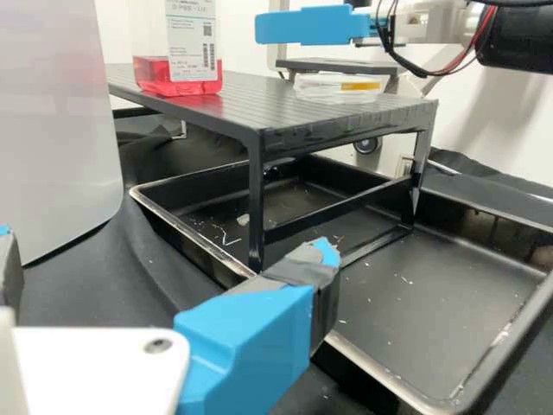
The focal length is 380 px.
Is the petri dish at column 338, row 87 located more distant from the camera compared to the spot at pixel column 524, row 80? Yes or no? no
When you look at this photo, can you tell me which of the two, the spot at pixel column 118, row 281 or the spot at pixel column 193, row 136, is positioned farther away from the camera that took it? the spot at pixel column 193, row 136
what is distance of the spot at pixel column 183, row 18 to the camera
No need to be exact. 35 centimetres
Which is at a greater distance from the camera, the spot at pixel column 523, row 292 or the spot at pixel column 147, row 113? the spot at pixel column 147, row 113
